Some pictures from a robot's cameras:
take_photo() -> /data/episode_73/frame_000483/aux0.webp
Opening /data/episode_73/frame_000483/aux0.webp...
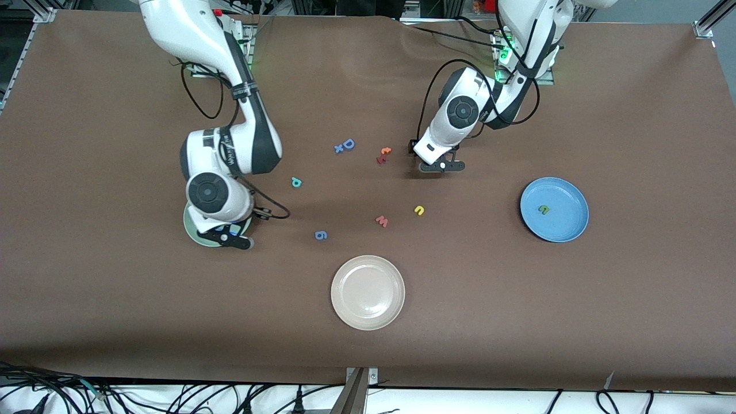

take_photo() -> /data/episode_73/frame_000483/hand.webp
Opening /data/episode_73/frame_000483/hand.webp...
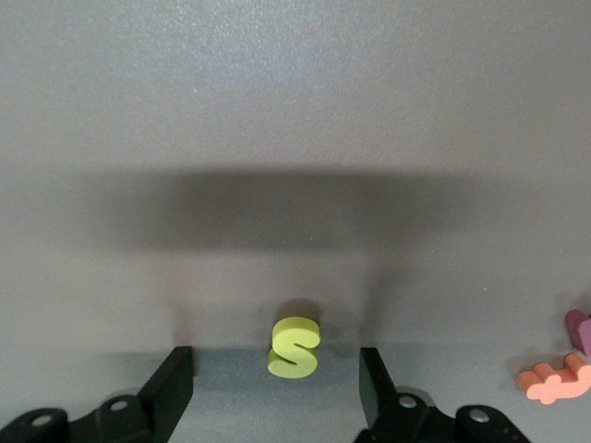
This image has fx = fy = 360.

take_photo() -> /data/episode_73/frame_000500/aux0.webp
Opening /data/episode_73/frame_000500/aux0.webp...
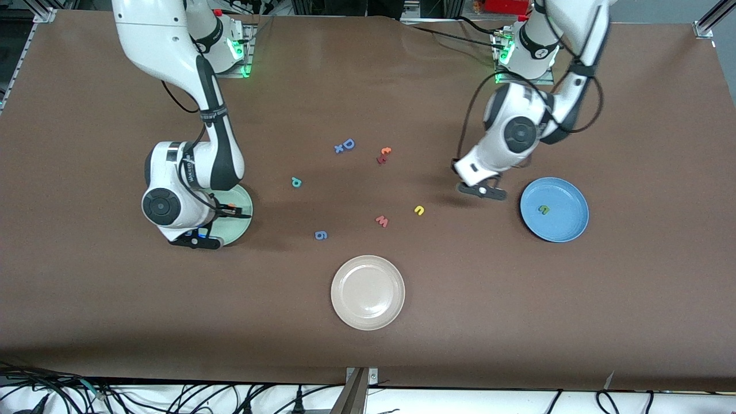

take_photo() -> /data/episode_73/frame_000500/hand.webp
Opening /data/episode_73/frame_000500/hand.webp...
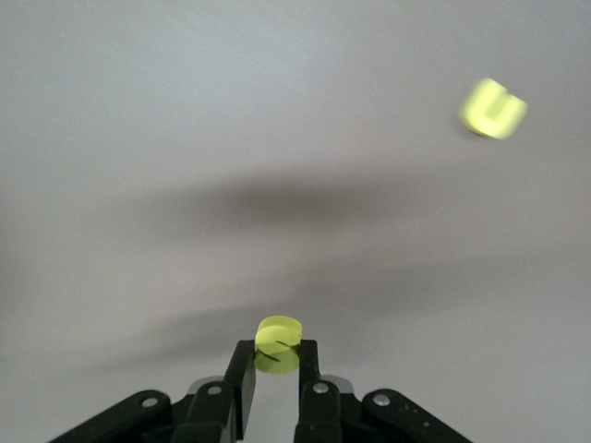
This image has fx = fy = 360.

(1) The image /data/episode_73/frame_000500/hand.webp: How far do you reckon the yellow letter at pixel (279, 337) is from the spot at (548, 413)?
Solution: about 9.0 inches
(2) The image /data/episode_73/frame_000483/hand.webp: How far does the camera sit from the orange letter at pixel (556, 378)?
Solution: about 6.2 inches
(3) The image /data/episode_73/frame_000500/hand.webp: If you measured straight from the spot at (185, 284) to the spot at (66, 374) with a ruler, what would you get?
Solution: about 3.6 inches
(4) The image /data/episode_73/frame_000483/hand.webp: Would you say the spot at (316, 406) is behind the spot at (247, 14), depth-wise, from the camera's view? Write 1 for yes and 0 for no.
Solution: 1
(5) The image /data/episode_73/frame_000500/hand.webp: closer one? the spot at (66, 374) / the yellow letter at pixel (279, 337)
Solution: the yellow letter at pixel (279, 337)
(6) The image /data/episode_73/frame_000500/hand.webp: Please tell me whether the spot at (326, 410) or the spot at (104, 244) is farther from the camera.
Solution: the spot at (104, 244)
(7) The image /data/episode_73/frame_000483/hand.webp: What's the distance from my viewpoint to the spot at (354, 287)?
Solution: about 5.6 inches
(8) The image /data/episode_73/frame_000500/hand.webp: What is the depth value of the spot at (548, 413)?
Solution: about 9.9 inches
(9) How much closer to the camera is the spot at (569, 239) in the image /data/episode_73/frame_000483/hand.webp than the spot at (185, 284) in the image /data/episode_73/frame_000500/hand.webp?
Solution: 2.4 inches
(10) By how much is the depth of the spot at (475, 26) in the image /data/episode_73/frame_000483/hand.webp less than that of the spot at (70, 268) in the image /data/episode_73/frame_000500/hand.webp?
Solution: 3.1 inches
